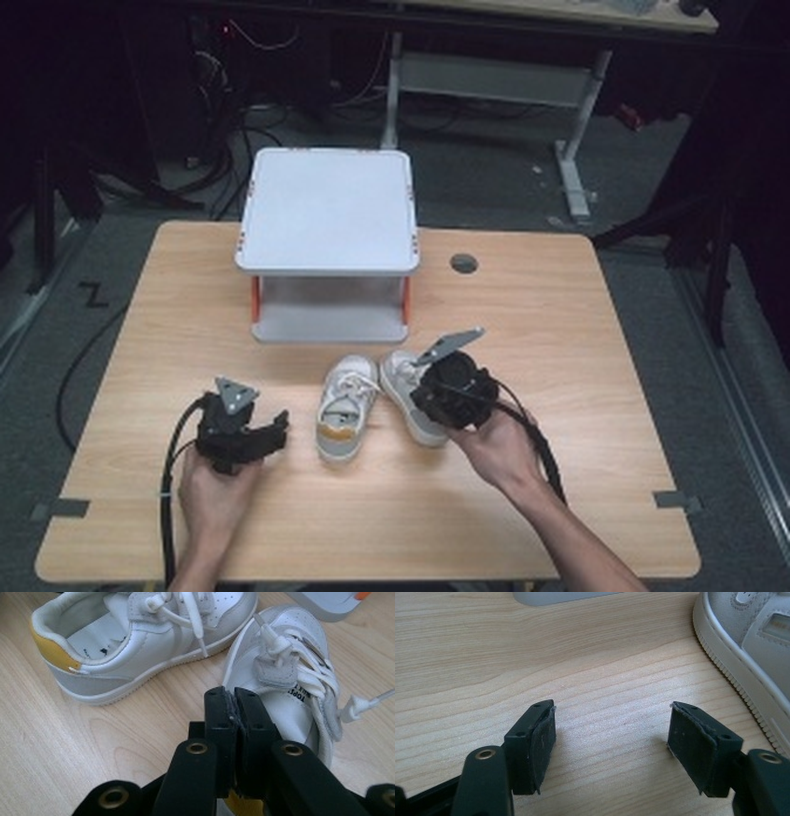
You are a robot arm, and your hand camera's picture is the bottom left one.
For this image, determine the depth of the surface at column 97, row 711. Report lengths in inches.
7.7 inches
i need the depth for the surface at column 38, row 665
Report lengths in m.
0.206 meters
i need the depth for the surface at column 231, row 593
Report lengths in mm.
179 millimeters
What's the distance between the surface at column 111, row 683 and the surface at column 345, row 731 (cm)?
17.2 centimeters
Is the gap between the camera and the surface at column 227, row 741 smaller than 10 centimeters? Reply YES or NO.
YES
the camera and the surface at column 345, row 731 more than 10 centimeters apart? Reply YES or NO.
YES
